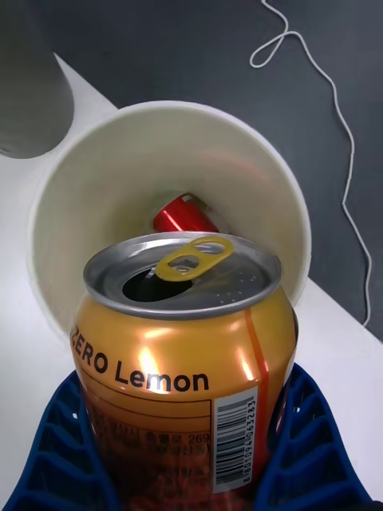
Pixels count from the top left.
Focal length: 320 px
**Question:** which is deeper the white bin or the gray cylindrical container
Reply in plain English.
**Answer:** The gray cylindrical container, by depth.

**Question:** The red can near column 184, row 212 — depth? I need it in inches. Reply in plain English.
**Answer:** Its depth is about 15.5 inches.

